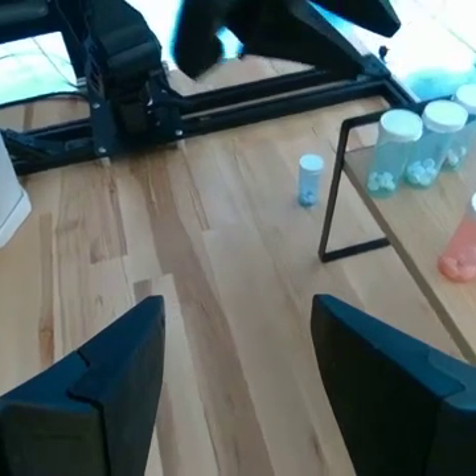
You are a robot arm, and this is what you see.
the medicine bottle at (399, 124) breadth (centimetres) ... 2.5
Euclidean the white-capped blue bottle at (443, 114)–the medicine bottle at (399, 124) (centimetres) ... 3.2
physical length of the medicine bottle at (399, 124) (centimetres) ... 6.5
